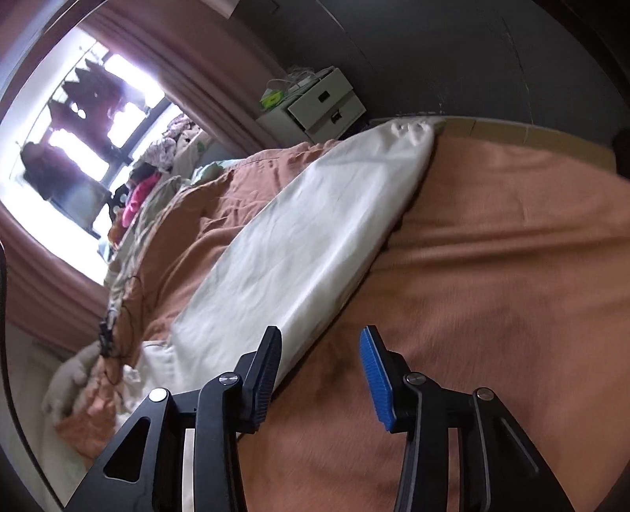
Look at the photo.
Input: Depth to pixel x=443, y=192, please. In mm, please. Format: JSON
Output: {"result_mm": 175}
Input: What distance separates pixel x=482, y=286 from pixel x=178, y=160? In mm, please. Format: JSON
Output: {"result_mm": 1604}
Input: I want to know how far pixel x=178, y=160 is from the camera. In mm, please. Format: JSON
Output: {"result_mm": 1203}
